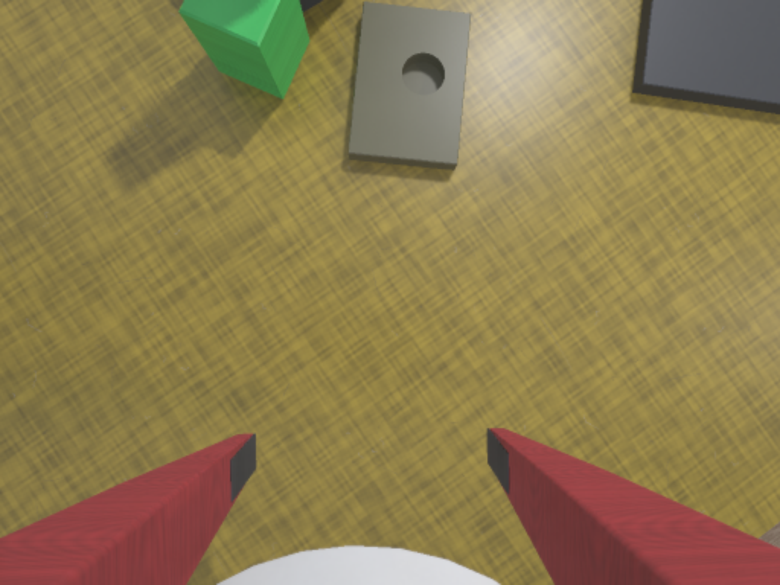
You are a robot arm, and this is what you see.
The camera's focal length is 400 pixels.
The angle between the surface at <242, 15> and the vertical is 90 deg.
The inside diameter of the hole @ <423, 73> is 2 cm.
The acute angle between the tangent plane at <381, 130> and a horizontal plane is 0 deg.
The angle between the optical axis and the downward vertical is 2 deg.
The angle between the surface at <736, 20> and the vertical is 90 deg.
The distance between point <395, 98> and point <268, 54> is 6 cm.
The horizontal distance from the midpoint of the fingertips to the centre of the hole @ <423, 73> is 17 cm.
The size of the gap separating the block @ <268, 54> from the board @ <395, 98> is 3 cm.
